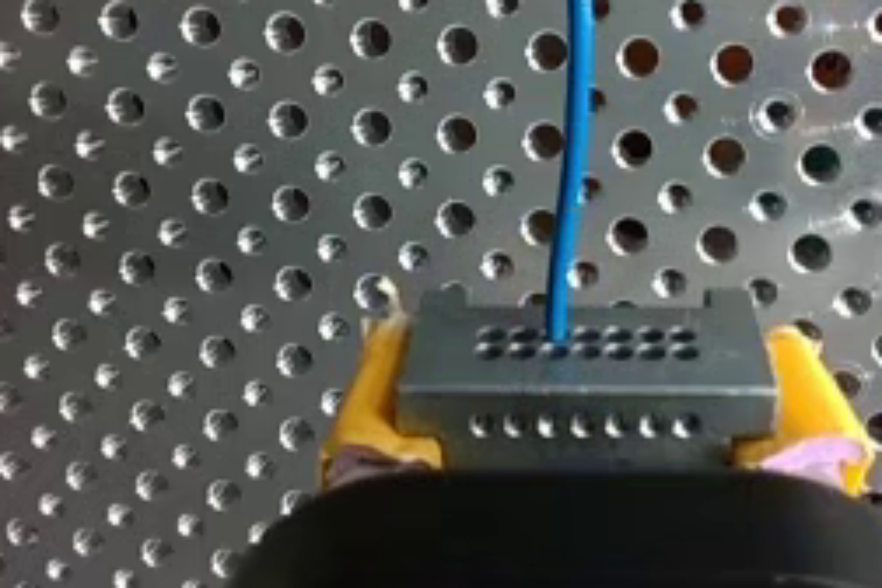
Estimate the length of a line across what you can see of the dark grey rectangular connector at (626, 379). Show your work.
Real size ~ 4.3 cm
Edges: (400, 379), (775, 379)
Size in pixels = 775 - 400 = 375 px
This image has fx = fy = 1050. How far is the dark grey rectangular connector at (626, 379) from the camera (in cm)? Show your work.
Depth = focal length * real size / size in pixels = 1050 * 4.3 / 375 = 12.0 cm
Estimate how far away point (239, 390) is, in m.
0.265
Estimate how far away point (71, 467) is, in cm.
28.1
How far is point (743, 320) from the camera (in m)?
0.129
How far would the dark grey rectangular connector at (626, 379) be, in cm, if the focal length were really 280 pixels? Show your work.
Depth = focal length * real size / size in pixels = 280 * 4.3 / 375 = 3.2 cm
